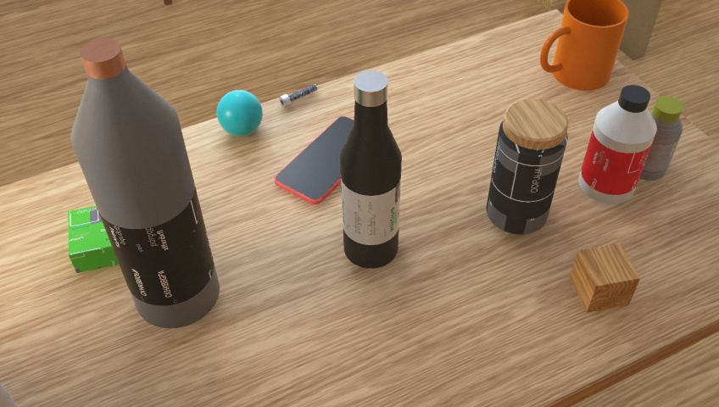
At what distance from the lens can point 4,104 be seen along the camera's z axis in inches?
92.29

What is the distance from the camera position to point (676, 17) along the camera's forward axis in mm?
2613

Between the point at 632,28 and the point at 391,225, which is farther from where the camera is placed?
the point at 632,28

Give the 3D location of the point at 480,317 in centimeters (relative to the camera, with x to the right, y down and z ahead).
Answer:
(12.3, 11.6, 78.4)

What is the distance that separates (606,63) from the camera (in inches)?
39.18

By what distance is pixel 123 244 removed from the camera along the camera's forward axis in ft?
2.25

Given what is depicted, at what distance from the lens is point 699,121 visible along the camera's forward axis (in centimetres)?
225.7

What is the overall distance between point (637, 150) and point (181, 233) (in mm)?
484

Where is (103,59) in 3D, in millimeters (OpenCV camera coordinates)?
(-190, -107, 571)

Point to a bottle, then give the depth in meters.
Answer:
(143, 190), 0.633 meters

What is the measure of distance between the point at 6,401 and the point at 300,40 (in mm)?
2034

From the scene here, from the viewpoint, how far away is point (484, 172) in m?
0.92

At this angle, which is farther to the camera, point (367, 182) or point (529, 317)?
point (529, 317)

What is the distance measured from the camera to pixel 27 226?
0.87 metres

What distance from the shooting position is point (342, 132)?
0.96 metres

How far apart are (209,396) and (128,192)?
8.66 inches

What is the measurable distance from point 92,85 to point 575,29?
0.62 meters

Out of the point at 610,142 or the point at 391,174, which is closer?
the point at 391,174
